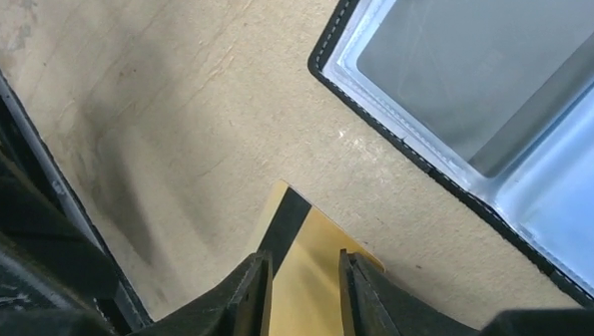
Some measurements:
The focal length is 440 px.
Which is the more faraway one, the spot at (x=383, y=194) or the spot at (x=495, y=33)? -> The spot at (x=383, y=194)
Based on this photo, what's the distance between the spot at (x=552, y=127) and the spot at (x=136, y=83) in cm? -> 18.5 cm
What is the Euclidean distance between the spot at (x=495, y=33) and the spot at (x=383, y=194) in cm? -> 6.0 cm
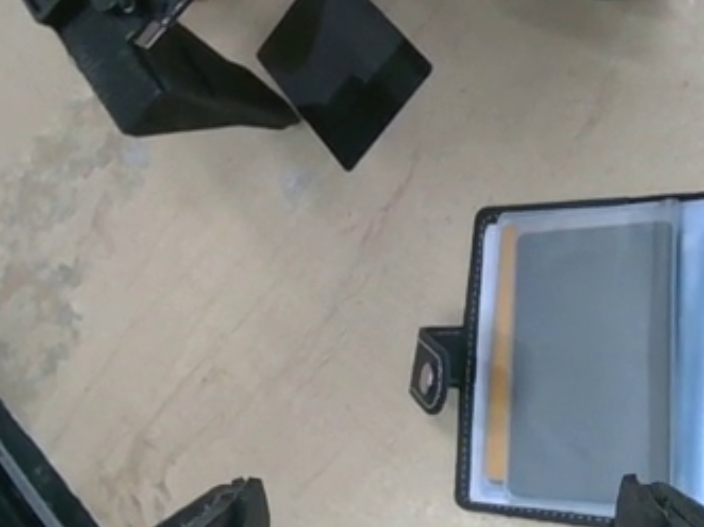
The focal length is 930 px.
Which is the more faraway one, the spot at (x=413, y=394) or the spot at (x=271, y=7)? -> The spot at (x=271, y=7)
Based on this photo, what's the distance between the spot at (x=271, y=7) and the spot at (x=611, y=285) in cm? -> 21.6 cm
What is the Euclidean distance between the spot at (x=69, y=196) and the spot at (x=588, y=26) in cm? -> 28.8 cm
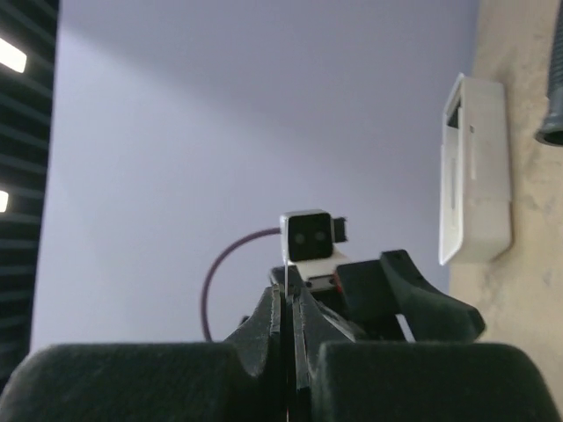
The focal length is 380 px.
Which is the more faraway one, the spot at (x=174, y=316) or the spot at (x=562, y=389)? -> The spot at (x=174, y=316)
Based on this photo, what's the distance between the spot at (x=470, y=118) and the spot at (x=174, y=316) in cm? -> 67.1 cm
What is the Euclidean distance between the spot at (x=207, y=285) and the spot at (x=232, y=68) in cm? -> 46.6 cm
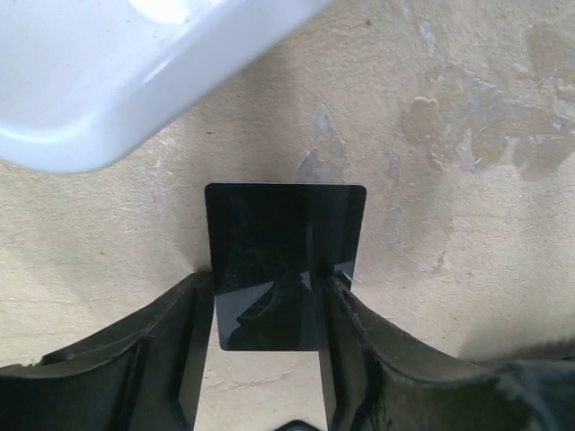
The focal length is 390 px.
Which is the more faraway one, the spot at (x=234, y=88) or the spot at (x=530, y=312)? -> The spot at (x=530, y=312)
Based on this photo, what's the distance between the spot at (x=530, y=312) and the spot at (x=114, y=307) in cm? -> 17.4 cm
What is the Euclidean distance between the spot at (x=349, y=152) and the spot at (x=234, y=88) in cm? -> 4.0 cm
